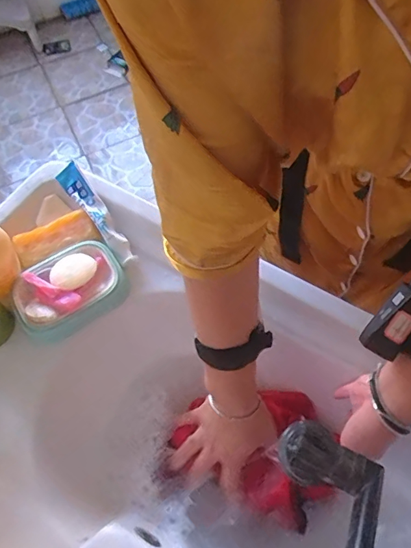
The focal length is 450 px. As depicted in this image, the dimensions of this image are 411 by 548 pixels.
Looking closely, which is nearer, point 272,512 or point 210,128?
point 210,128

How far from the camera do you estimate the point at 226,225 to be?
13.64 inches

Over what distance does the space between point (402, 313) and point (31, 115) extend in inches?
79.26

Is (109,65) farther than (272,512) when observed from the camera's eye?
Yes

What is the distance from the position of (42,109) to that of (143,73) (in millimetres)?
1980

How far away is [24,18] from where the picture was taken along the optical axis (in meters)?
2.248

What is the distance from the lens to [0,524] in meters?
0.501

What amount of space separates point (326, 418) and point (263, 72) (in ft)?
1.550

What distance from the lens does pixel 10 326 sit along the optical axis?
23.32 inches

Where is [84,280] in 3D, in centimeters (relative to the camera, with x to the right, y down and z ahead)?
(-15.4, 0.7, 58.4)

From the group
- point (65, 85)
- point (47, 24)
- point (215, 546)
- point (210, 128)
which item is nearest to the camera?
point (210, 128)

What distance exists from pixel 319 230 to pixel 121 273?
0.866 ft

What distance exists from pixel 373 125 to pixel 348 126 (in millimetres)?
15

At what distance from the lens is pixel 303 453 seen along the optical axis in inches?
13.07

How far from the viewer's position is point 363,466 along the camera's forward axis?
32.6 cm

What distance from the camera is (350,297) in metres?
0.734

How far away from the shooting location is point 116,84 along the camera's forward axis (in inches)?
80.62

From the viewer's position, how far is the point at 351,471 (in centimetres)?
32.5

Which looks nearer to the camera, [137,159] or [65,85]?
[137,159]

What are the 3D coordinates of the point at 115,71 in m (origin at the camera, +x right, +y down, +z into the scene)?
(-0.434, -0.977, 2.111)

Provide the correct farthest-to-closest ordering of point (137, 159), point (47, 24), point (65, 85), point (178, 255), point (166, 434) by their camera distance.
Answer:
point (47, 24) → point (65, 85) → point (137, 159) → point (166, 434) → point (178, 255)

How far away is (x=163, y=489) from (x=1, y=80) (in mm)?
2250

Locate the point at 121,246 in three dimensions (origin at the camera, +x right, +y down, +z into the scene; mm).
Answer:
(-112, -39, 612)
